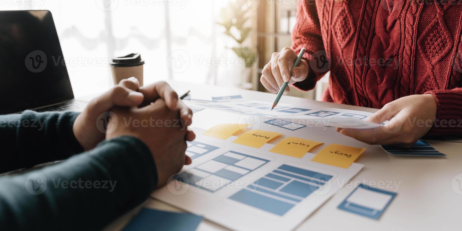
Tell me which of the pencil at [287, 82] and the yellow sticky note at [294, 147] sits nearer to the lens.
the yellow sticky note

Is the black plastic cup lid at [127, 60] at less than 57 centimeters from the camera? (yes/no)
no

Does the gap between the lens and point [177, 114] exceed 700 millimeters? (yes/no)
no

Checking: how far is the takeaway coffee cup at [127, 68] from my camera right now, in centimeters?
approximately 89.3 centimeters

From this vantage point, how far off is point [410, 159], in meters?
approximately 0.584 meters

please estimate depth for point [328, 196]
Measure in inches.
approximately 19.1 inches

